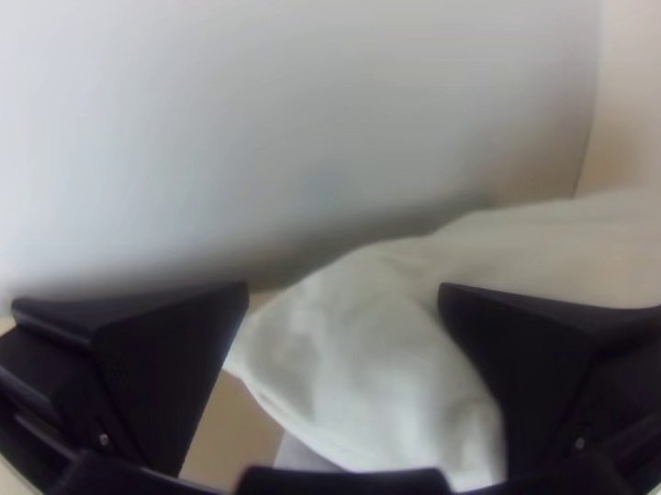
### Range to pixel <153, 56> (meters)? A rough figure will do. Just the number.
0.29

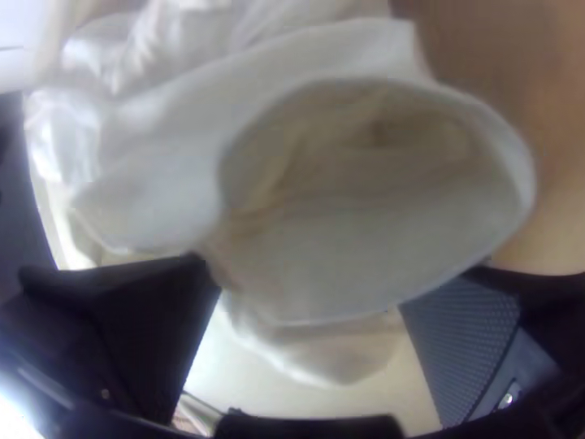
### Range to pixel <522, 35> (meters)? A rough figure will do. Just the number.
0.06

